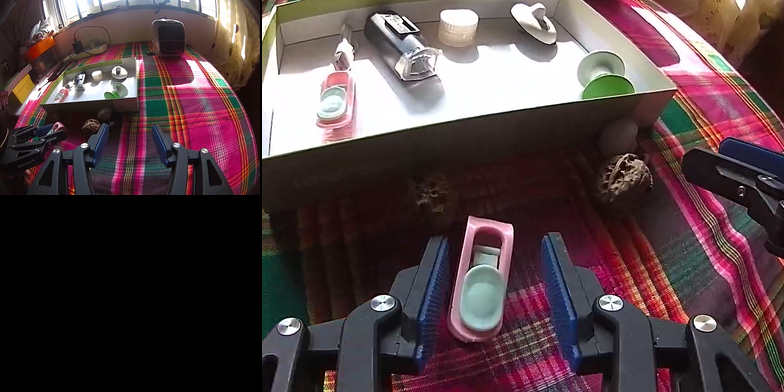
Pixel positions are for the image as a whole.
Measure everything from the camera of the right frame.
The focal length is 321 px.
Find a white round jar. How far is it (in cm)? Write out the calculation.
Position in the image: (458, 27)
Edge pixels: (438, 28), (477, 28)
Apparent size = 477 - 438 = 39 px
Real size ≈ 2.7 cm
Distance from the camera = focal length * real size / apparent size = 321 * 2.7 / 39 = 22.2 cm
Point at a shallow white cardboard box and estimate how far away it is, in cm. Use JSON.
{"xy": [443, 141], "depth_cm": 12.9}
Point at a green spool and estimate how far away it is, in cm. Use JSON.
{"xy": [605, 81], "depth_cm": 17.5}
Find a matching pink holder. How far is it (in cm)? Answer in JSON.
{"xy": [337, 99], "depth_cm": 13.6}
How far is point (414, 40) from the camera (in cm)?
17.9
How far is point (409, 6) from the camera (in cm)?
21.5
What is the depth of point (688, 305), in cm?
12.6
